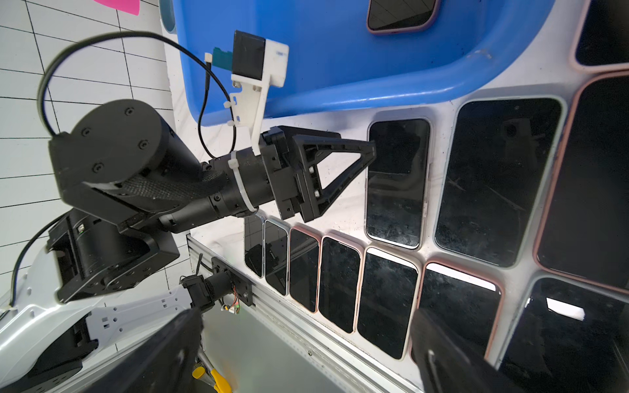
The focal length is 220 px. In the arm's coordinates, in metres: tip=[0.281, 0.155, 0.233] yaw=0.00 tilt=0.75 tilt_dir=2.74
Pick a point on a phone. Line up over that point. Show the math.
Phone: pixel (391, 15)
Spot straight below the gripper: (430, 214)
Offset right in the picture ≈ -0.054 m
Offset up in the picture ≈ 0.203 m
Picture right, in the arm's axes = (cos(yaw), sin(yaw)) = (cos(0.00), sin(0.00)) = (1.000, 0.000)
Picture up, in the arm's axes = (-sin(yaw), cos(yaw)) = (0.000, 1.000)
Move = offset right · picture right + offset up · picture up = -0.054 · (1.000, 0.000) + 0.203 · (0.000, 1.000) = (-0.054, 0.203) m
Goal = tip + move = (0.281, 0.155) + (-0.054, 0.203) = (0.227, 0.358) m
Length of the move = √((-0.054)² + 0.203²) = 0.210 m
Lined up already (within 0.02 m)? 0.210 ≥ 0.02, so no
